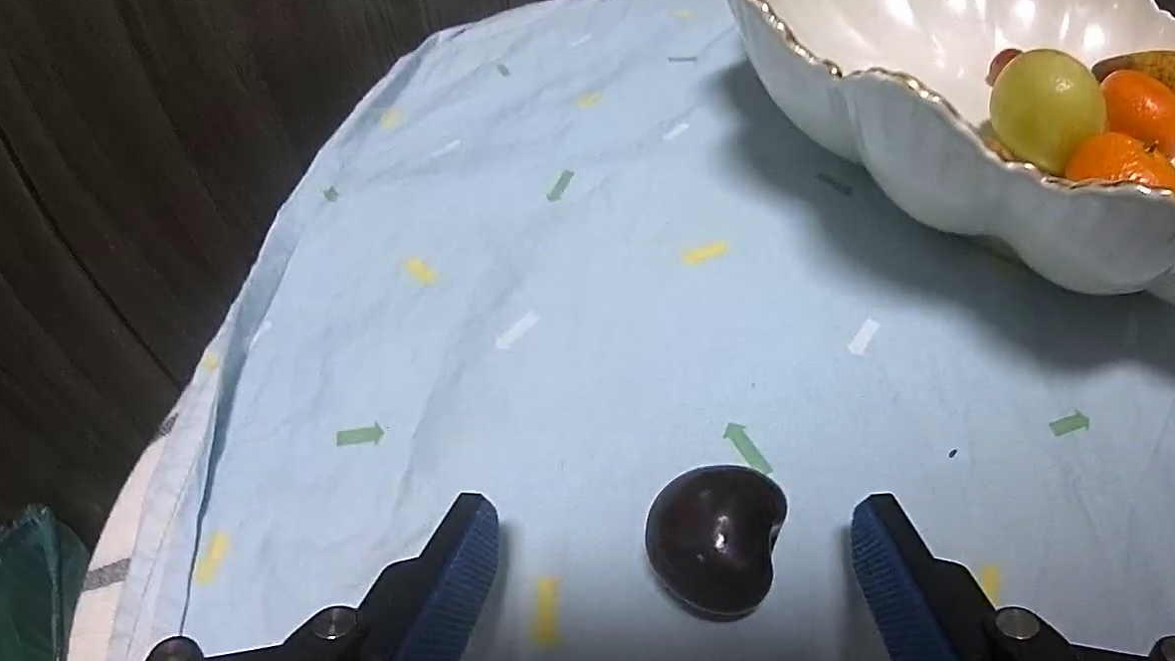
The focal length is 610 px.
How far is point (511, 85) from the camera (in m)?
0.270
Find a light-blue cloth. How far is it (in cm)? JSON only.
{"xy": [568, 253], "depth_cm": 19.0}
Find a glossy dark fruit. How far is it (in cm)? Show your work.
Pixel: (717, 518)
Edges: (646, 524), (770, 551)
Size in the image = sqrt((770 - 646)^2 + (551 - 524)^2) = 127 px
Physical size: about 2.5 cm
Distance from the camera = focal length * physical size / size in the image = 610 * 2.5 / 127 = 12.0 cm
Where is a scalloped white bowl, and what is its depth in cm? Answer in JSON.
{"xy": [872, 32], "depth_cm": 26.9}
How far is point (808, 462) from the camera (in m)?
0.142
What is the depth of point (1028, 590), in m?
0.115
